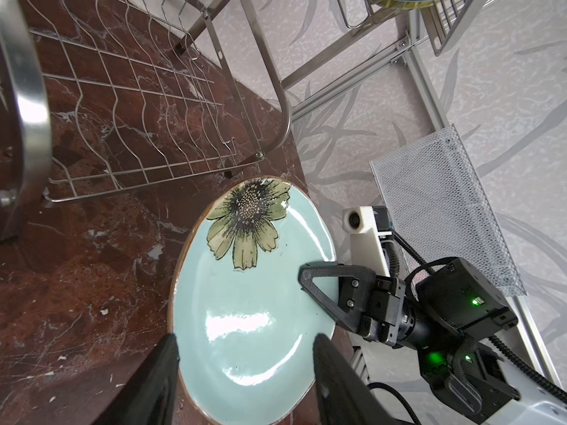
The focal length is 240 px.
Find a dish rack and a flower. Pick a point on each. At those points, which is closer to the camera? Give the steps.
Dish rack: pixel (168, 84), depth ≈ 38.8 cm
Flower: pixel (256, 203), depth ≈ 21.5 cm
Comparison: 21.5 < 38.8
Closer to the camera: flower
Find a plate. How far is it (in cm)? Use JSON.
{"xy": [244, 320], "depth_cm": 20.9}
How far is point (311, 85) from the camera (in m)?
0.746
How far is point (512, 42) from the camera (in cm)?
54.7
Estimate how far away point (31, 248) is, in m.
0.199
